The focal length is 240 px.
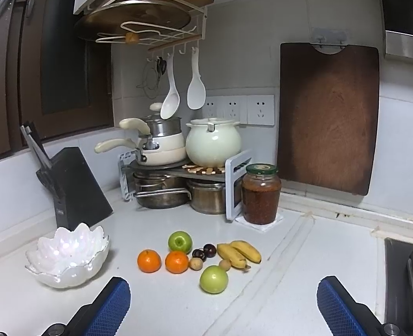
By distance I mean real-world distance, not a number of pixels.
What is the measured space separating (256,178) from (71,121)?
62.1 centimetres

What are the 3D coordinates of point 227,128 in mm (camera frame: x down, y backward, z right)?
(-104, -643, 56)

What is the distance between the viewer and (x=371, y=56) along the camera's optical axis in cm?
44.5

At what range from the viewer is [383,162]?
19.71 inches

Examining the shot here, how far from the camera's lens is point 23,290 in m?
0.351

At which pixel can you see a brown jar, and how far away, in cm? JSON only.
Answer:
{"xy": [261, 195], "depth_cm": 57.1}

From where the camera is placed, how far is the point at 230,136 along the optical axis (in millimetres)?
643

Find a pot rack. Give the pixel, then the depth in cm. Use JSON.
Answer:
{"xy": [238, 186], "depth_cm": 62.2}

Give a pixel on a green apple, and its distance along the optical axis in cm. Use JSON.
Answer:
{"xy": [180, 242], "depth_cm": 47.5}

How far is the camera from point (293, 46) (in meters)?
0.563

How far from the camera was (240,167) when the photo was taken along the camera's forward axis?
668 millimetres

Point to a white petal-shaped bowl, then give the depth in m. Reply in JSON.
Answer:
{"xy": [69, 259], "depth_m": 0.461}

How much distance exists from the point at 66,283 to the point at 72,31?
0.773 meters

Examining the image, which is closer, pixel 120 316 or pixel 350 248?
pixel 120 316

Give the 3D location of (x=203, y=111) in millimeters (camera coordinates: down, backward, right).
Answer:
(-191, -800, -11)

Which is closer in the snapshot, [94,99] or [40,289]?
[40,289]

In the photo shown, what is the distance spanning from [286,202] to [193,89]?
0.427 m

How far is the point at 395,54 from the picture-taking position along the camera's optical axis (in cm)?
37.2

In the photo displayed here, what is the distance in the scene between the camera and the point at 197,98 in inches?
26.66

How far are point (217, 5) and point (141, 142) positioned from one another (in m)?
0.516

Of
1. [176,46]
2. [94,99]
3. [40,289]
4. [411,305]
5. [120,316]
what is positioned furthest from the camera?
[94,99]
